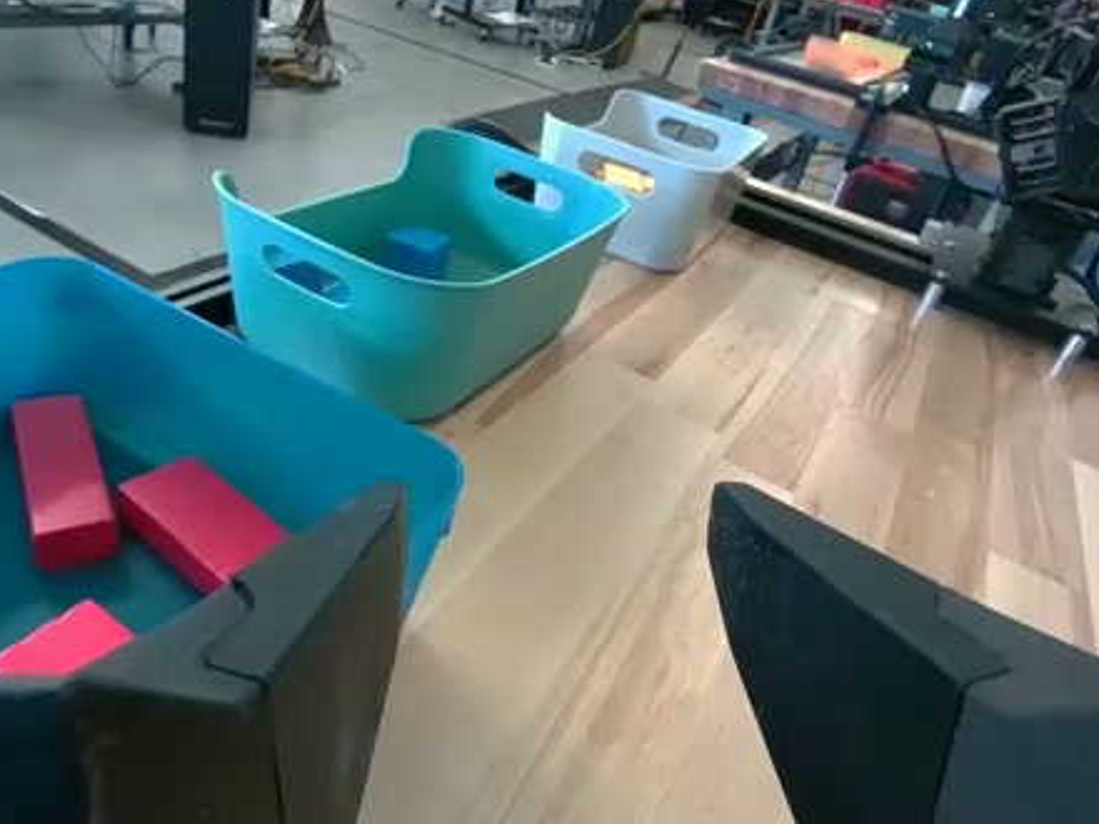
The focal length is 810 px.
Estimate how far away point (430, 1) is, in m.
5.625
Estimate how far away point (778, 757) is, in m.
0.087
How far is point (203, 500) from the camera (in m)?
0.274
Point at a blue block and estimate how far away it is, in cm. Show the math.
Location: (413, 245)
Edge pixels: (386, 246), (447, 258)
Size in the image = √((447 - 386)² + (258 - 246)²) = 62 px
True size ≈ 3.5 cm
Distance = focal length · true size / size in the image = 810 · 3.5 / 62 = 45.7 cm
